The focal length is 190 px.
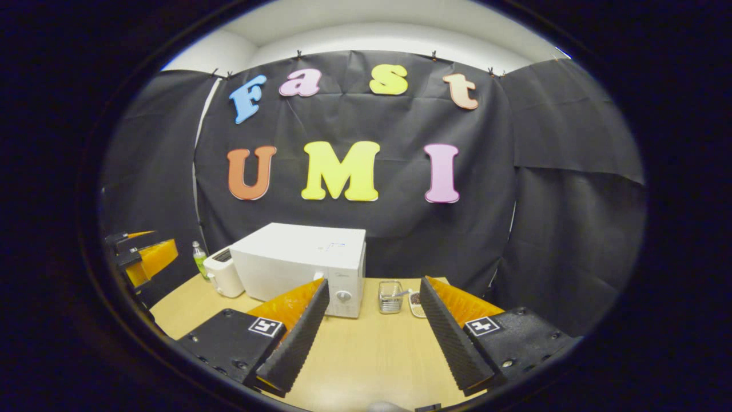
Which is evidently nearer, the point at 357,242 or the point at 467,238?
the point at 357,242

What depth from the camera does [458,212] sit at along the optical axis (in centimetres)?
81.8

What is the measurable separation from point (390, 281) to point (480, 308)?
25.35 inches

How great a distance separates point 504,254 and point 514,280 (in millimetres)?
198

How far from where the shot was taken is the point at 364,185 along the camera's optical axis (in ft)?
2.727

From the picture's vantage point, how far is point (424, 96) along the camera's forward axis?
2.354ft

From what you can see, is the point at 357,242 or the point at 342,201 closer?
the point at 357,242

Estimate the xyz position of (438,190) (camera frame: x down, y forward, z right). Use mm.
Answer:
(-110, 803, 333)

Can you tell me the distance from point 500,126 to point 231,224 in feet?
5.356

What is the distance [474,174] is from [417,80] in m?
0.637

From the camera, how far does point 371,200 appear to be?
0.840m

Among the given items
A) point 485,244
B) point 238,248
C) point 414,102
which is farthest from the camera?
point 485,244

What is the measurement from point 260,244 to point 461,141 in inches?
38.51

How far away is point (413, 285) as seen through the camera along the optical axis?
69.9cm

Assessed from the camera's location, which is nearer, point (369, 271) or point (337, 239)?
point (337, 239)

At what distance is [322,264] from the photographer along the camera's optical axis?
44.1cm

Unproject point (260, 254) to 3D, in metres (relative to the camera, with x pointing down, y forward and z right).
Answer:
(0.141, 0.446, -0.309)

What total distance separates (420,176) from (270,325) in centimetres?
83.0

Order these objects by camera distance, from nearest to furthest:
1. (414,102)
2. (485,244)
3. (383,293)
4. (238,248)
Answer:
(238,248), (383,293), (414,102), (485,244)

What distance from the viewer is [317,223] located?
2.800 ft

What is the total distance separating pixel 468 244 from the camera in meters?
0.845

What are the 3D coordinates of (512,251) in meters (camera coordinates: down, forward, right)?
(0.258, 0.764, 0.813)

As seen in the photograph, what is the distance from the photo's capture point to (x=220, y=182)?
0.767 m
